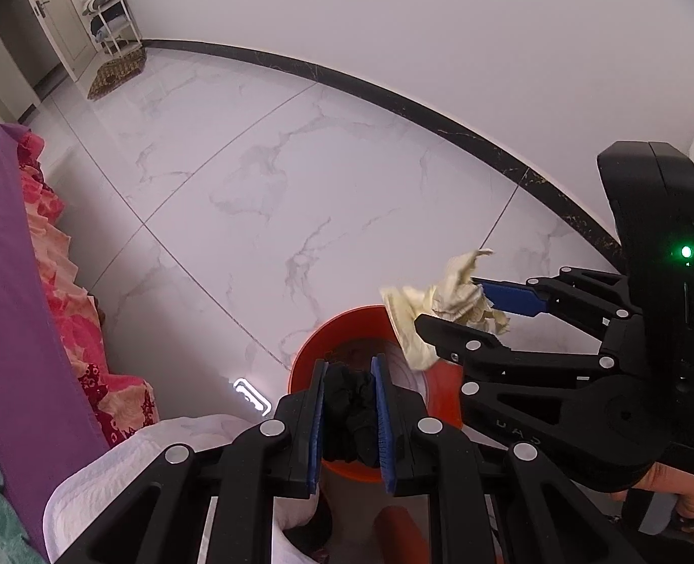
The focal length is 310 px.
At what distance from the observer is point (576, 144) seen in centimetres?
57.5

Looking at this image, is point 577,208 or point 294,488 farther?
point 577,208

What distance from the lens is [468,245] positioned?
2.347 ft

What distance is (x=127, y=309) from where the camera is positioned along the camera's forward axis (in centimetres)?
66.7

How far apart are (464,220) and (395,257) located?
21.8 cm

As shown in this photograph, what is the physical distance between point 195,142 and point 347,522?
3.813 ft

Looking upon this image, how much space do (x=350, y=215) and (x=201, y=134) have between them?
630 millimetres

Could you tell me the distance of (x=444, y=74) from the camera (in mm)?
688

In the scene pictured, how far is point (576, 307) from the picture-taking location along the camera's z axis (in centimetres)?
13.2

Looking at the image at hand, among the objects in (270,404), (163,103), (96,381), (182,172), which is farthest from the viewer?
(163,103)

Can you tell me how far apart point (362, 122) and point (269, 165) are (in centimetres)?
32.3

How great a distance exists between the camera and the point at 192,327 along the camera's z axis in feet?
2.129

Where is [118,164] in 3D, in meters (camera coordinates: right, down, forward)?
(-0.869, -0.460, 0.885)

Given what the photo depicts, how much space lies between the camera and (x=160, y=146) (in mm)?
897

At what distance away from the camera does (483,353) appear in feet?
0.398

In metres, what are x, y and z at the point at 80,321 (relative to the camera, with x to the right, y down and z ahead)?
(-0.518, 0.068, 0.435)

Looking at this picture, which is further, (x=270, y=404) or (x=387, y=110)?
(x=387, y=110)

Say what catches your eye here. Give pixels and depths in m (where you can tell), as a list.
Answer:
- black crumpled wad [350,415]: 0.098 m
- orange bin [343,326]
